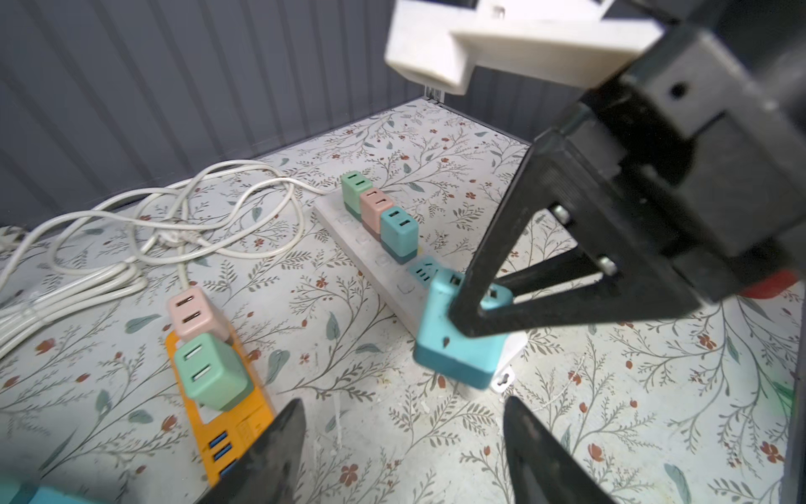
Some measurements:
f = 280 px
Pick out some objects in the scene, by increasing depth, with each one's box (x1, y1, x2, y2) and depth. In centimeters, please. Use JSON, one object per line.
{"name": "green plug adapter", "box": [174, 333, 253, 411], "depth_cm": 19.1}
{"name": "orange power strip", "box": [165, 327, 275, 486], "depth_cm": 20.7}
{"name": "pink plug adapter", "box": [167, 287, 230, 342], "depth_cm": 22.2}
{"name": "white power strip", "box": [313, 190, 528, 393], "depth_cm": 29.2}
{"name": "pink plug adapter", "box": [359, 189, 395, 241], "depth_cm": 31.5}
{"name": "white power cord", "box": [0, 160, 327, 360], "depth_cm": 35.1}

